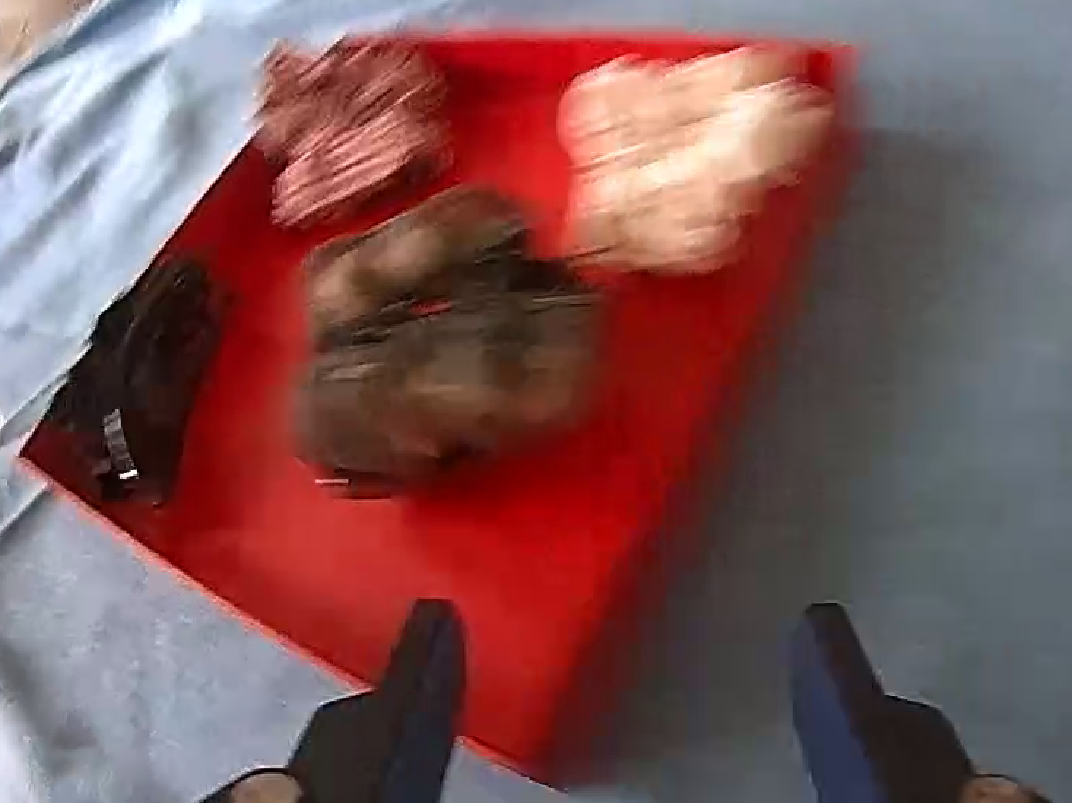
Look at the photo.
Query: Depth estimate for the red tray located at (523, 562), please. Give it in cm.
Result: Depth: 23.7 centimeters.
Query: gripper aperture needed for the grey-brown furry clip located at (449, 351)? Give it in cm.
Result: Something like 8.1 centimeters.
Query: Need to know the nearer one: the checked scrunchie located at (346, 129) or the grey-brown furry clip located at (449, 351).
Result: The closer one is the grey-brown furry clip.
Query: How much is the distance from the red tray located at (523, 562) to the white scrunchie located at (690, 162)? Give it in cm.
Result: The distance is about 12.2 centimeters.
